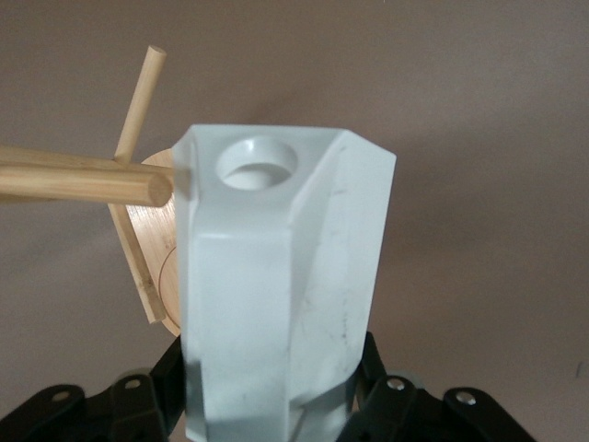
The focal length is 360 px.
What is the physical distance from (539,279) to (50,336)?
54.7cm

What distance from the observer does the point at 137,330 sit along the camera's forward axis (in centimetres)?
39.1

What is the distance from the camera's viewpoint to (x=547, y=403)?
1.356ft

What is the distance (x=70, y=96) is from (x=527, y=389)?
0.597 m

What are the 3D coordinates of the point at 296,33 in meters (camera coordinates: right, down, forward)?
(-0.001, -0.196, 0.363)

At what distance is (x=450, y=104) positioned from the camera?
37.4cm

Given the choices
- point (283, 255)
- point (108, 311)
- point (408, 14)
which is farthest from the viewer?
point (108, 311)

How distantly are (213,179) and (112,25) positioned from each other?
36.2cm

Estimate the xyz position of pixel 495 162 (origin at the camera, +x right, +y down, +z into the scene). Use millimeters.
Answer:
(214, -67, 382)

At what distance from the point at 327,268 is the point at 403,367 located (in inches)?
13.67

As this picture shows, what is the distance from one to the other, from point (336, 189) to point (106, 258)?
0.354 m

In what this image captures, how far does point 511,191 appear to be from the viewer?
0.386 m

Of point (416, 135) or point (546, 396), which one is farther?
point (546, 396)

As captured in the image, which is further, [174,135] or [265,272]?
[174,135]

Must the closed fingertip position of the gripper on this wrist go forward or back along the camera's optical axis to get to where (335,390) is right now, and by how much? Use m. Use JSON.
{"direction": "back", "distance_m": 0.038}

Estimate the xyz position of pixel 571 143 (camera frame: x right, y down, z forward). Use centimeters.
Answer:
(29.7, -8.8, 38.2)

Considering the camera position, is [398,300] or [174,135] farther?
[398,300]

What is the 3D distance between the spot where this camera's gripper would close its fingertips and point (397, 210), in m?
0.261

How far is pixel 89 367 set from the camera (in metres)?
0.394

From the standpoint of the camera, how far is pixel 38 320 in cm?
38.6

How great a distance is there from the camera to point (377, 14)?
36.3 centimetres

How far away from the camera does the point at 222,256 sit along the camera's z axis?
0.278 ft

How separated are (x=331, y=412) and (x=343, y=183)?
0.271 feet

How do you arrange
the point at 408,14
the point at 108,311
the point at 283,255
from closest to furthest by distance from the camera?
the point at 283,255 < the point at 408,14 < the point at 108,311

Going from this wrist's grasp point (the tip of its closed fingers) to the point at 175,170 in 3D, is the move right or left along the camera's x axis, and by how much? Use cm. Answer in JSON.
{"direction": "left", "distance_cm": 2.9}

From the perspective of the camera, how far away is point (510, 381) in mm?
409

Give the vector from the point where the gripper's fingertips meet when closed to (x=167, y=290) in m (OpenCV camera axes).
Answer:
(-0.127, 0.007, 0.213)
